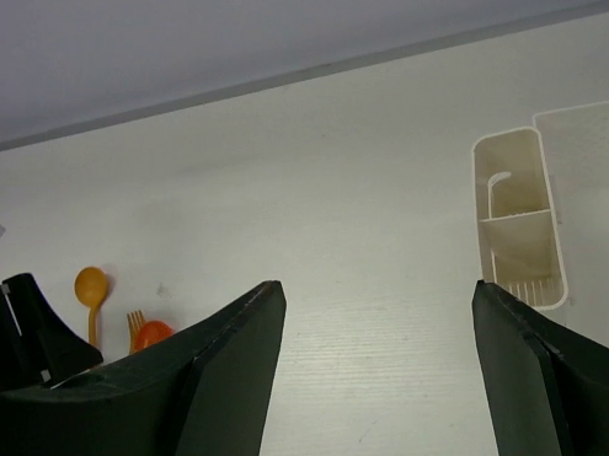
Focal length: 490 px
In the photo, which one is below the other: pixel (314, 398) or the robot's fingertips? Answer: Pixel (314, 398)
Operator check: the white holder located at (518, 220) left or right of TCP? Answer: Right
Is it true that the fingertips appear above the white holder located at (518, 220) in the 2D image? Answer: No
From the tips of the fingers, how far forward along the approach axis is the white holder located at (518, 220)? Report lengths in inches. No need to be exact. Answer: 4 inches
